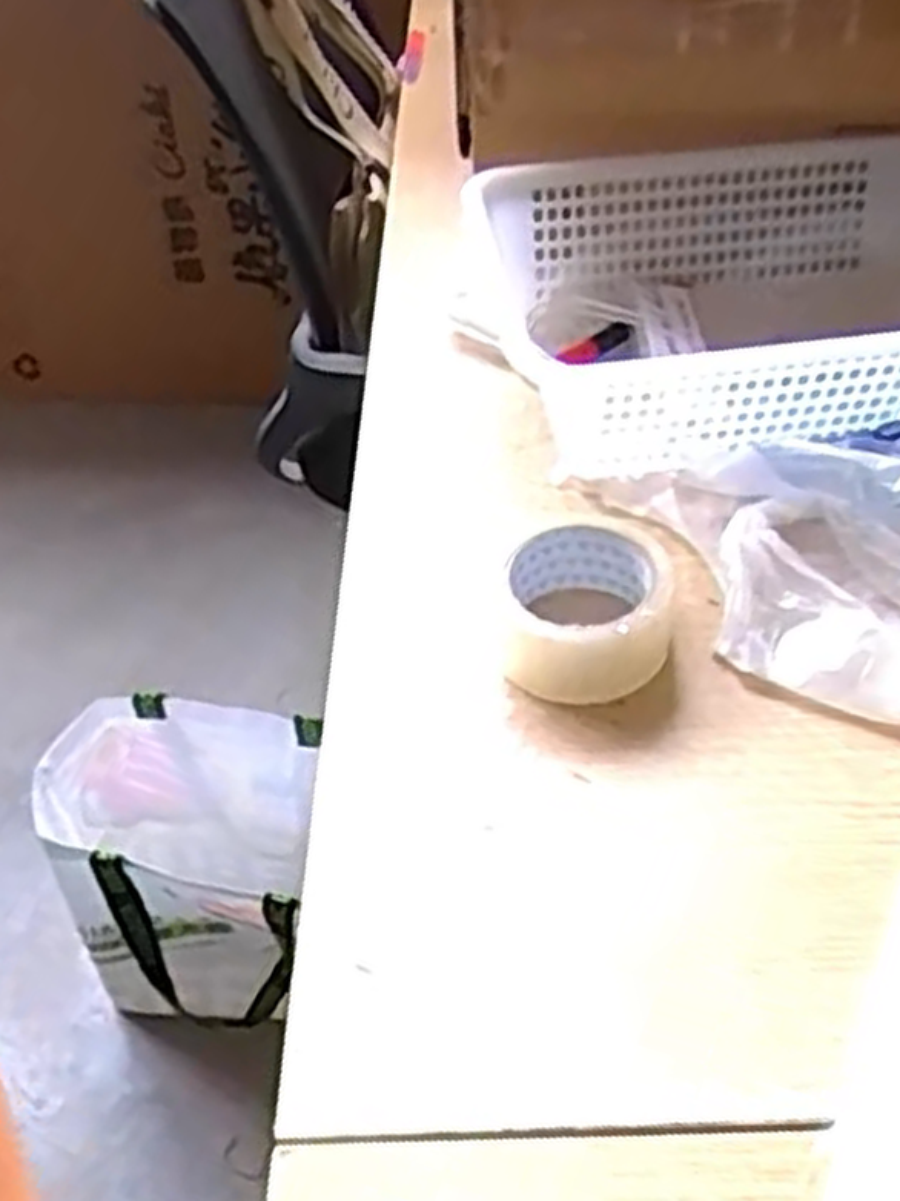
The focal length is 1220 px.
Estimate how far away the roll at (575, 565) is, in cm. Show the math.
Edge pixels: (586, 520), (586, 706)
Real span ≈ 9.9 cm
Span in the image = 706 - 520 = 186 px
Depth = focal length * real span / span in the image = 1220 * 9.9 / 186 = 64.9 cm
